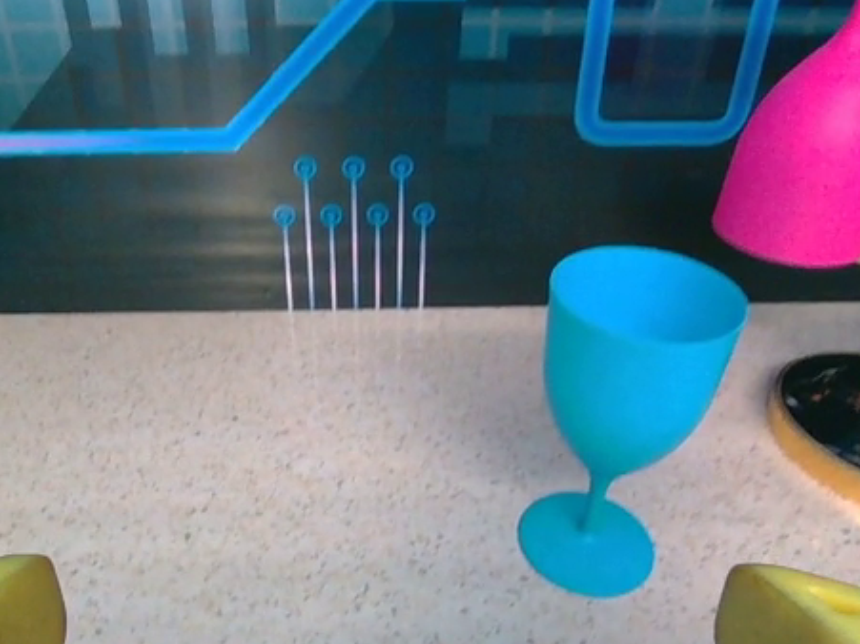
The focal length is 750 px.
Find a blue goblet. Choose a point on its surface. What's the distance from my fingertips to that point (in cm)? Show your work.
Where the fingertips would meet: at (387, 601), depth ≈ 9.3 cm
Blue goblet: at (634, 372), depth ≈ 30.3 cm
Forward = object depth - fingertip depth = 30.3 - 9.3 = 21.0 cm
Right of the fingertips ≈ 10.4 cm
Down from the fingertips ≈ -1.6 cm
Distance = √(forward² + right² + down²) = √(21.0² + 10.4² + (-1.6)²) = 23.5 cm
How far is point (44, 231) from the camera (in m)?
0.594
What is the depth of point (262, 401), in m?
0.529
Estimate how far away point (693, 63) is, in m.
0.534
